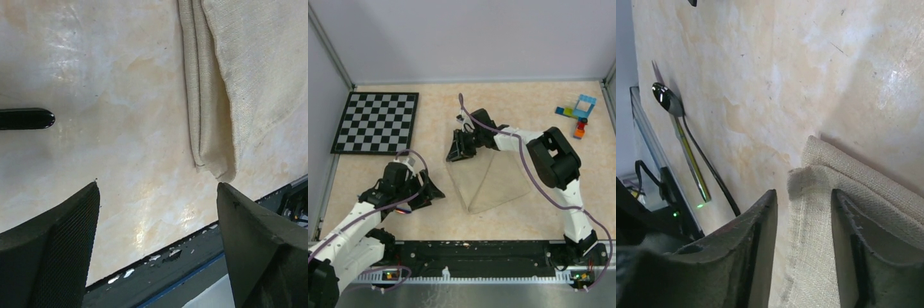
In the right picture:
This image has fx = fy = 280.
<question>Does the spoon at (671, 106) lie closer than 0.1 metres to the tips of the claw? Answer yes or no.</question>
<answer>No</answer>
